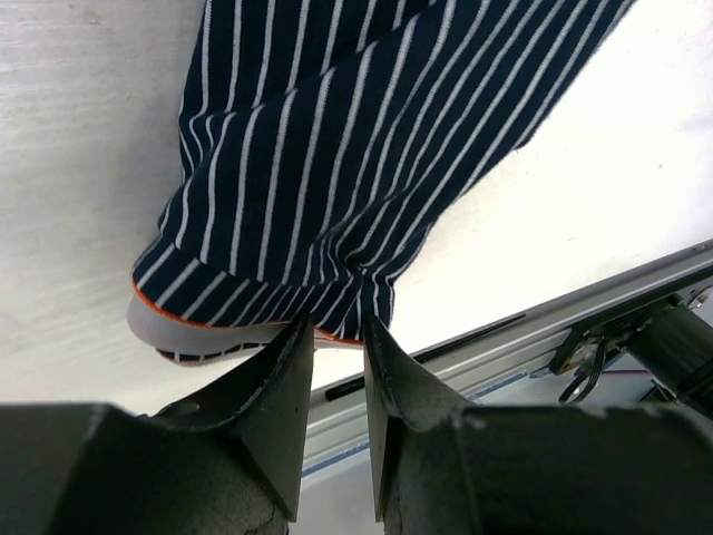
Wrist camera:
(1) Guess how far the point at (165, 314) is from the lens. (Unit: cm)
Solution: 12 cm from the camera.
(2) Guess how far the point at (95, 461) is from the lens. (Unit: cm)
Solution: 3 cm from the camera.
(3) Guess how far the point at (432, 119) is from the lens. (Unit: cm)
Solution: 11 cm from the camera.
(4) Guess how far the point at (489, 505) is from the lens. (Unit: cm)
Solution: 3 cm from the camera.
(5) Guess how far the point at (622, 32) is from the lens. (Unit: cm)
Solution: 15 cm from the camera.
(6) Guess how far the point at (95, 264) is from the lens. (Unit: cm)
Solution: 12 cm from the camera.
